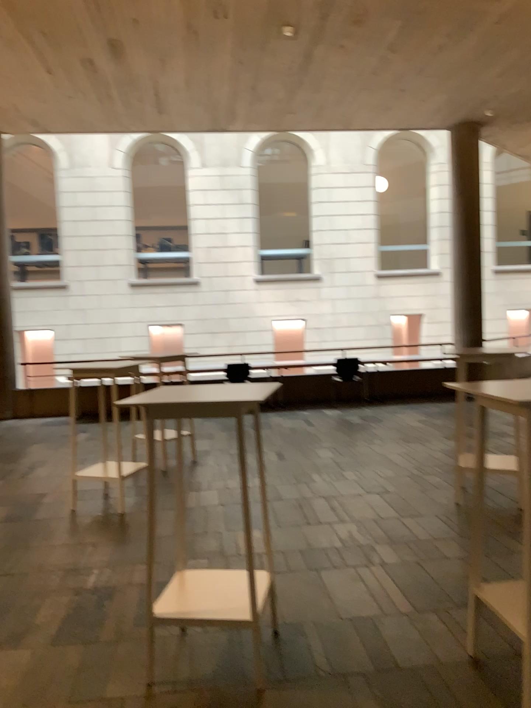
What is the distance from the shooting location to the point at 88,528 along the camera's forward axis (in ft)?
14.0

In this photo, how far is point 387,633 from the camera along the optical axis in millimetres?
2756

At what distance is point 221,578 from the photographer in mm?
2727

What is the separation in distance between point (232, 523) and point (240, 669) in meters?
1.88

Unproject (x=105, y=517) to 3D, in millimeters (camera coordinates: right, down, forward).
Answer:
(-1225, 1254, 4477)

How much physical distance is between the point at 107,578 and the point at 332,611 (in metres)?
1.34

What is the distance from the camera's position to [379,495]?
187 inches

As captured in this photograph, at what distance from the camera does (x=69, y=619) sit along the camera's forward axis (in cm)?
298

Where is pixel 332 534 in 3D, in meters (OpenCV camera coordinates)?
(0.44, 1.24, 4.02)

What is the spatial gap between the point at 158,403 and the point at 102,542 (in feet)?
6.53

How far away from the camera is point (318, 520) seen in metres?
4.28

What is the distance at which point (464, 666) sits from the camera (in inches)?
97.2

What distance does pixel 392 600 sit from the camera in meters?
3.07

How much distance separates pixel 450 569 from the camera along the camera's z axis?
3410 mm

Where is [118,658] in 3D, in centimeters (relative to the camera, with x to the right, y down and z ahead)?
(-66, 136, 262)
